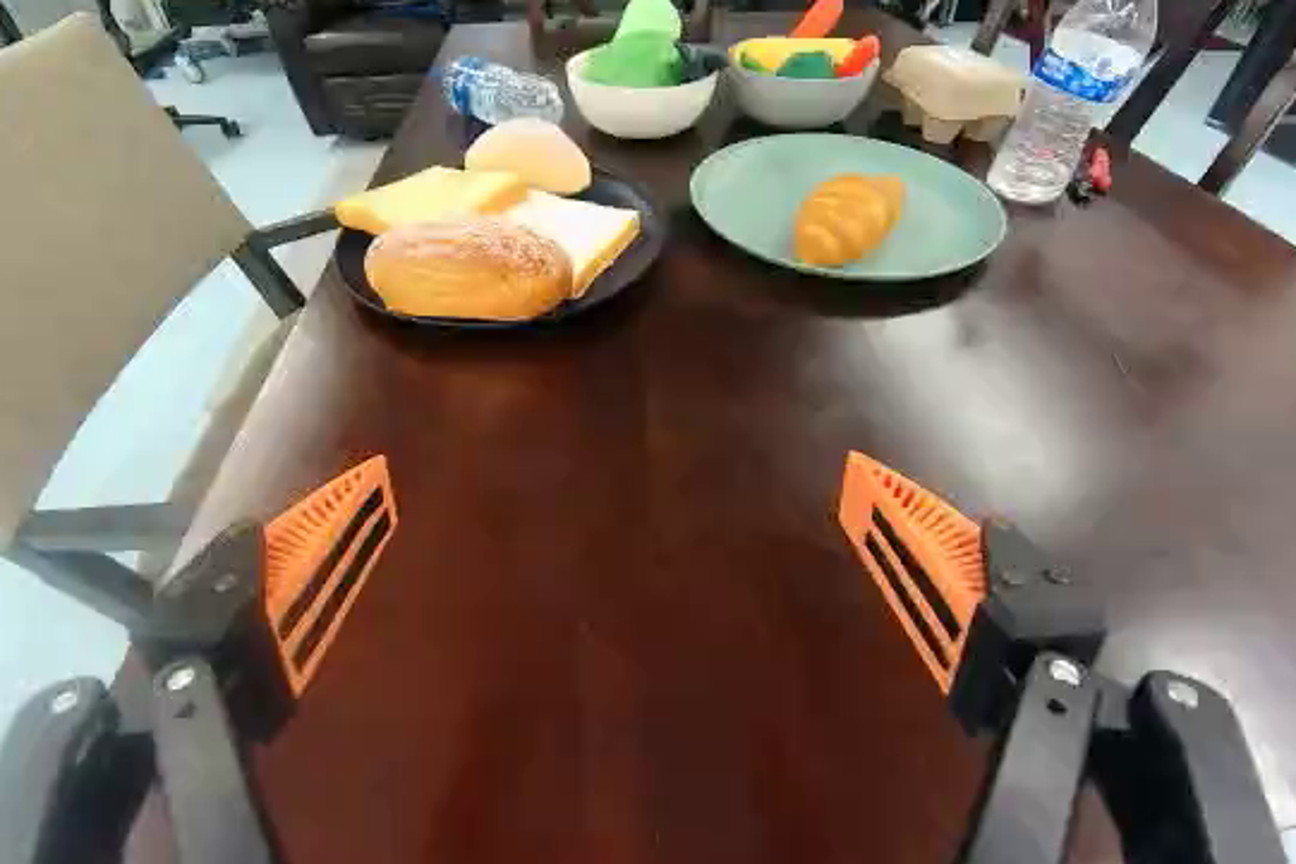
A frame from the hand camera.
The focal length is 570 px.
the croissant_width:
7.5 cm
the bread roll or the white bowl at <643, 108> farther away:
the white bowl
deeper object, the black plate at <648, 257> vs the grey bowl at <798, 96>:
the grey bowl
viewer distance to the beige chair:
47.1 cm
the green plate at <739, 197> depth estimate:
50.6 cm
